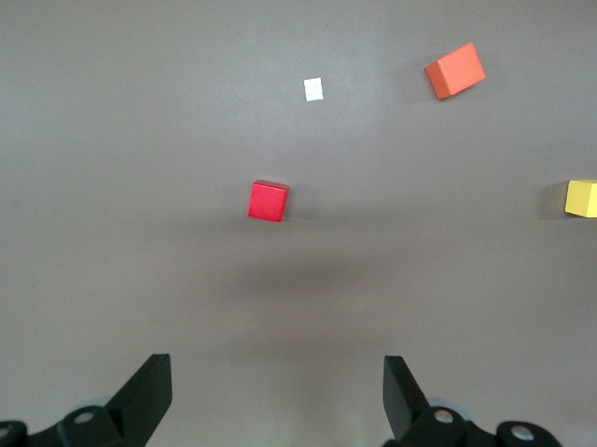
I need to know which is nearer the camera, the point at x=269, y=230 or the point at x=415, y=434.
Answer:
the point at x=415, y=434
Depth of the point at x=340, y=55 from the viewer (mm)?
Answer:
504 mm
How much distance separates the camera from the point at x=264, y=251 (mm)?
Answer:
574 mm
what depth is the point at x=372, y=239 at
[mm]
Answer:
568 mm
In this picture, how far from the camera is the point at x=335, y=332 (mm)?
Answer:
606 mm
How far away does the point at x=218, y=307 sit from the point where this was shot (mm)?
Answer:
596 mm
